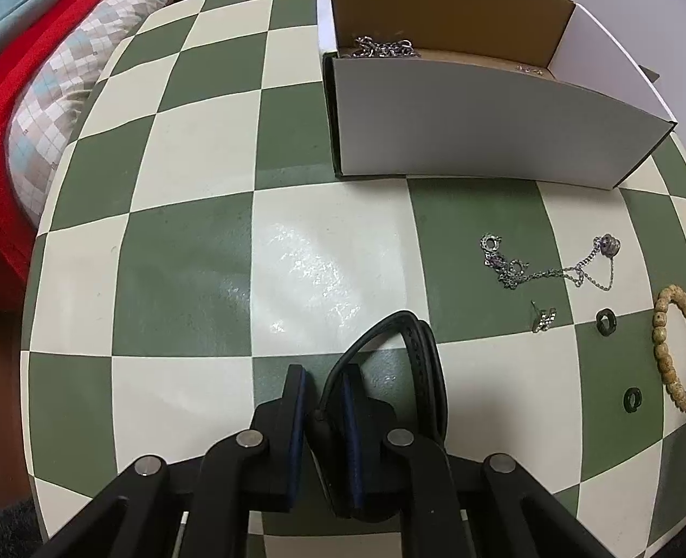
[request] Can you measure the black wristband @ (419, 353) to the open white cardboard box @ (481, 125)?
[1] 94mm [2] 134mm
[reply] 1
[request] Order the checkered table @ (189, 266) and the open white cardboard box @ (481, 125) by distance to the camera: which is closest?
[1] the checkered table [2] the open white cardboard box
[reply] 2
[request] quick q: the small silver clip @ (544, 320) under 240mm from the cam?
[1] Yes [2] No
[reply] 1
